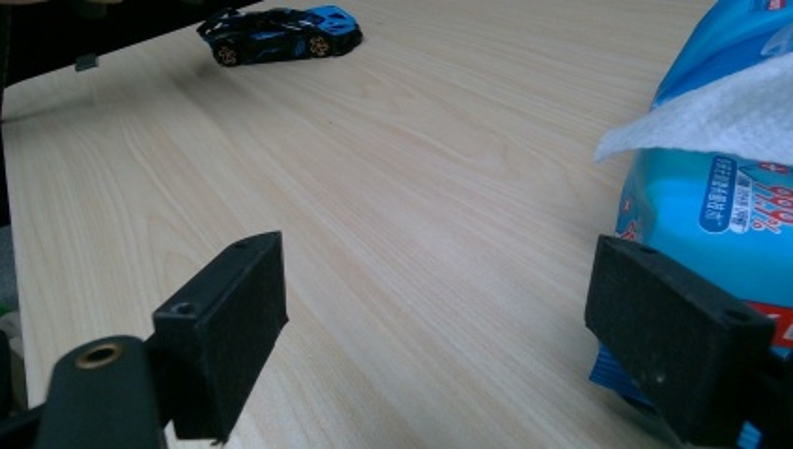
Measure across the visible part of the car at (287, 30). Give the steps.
True span ≈ 14.1 cm
Edges: (205, 39), (358, 24)
Apparent span = √((358 − 205)² + (39 − 24)²) = 154 px
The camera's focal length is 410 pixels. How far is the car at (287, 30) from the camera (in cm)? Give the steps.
Depth = focal length × true span ÷ apparent span = 410 × 14.1 ÷ 154 = 37.5 cm
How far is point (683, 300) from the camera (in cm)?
6.8
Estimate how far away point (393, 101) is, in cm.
29.6
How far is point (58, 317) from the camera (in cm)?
18.8
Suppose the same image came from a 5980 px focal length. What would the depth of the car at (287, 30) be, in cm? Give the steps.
Depth = focal length × true span ÷ apparent span = 5980 × 14.1 ÷ 154 = 547.5 cm
